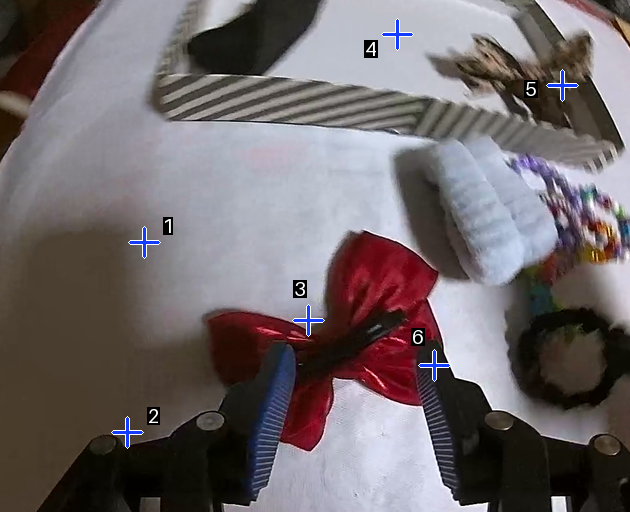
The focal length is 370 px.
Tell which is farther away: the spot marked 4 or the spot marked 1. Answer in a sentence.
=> Comparing the spot marked 1 and the spot marked 4, the more distant object is the spot marked 4.
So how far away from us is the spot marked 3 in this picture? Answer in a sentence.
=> In this image, the depth of the spot marked 3 is roughly 6.7 inches.
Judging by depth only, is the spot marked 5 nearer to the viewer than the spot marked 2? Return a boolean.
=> false
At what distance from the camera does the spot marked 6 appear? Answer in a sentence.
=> From the viewpoint of this photo, the spot marked 6 is 3.8 inches away.
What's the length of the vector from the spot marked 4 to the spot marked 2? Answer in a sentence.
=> The direct distance between the spot marked 4 and the spot marked 2 works out to 12.8 inches.
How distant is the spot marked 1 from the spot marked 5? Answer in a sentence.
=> The distance separating the spot marked 5 and the spot marked 1 is roughly 13.9 inches.
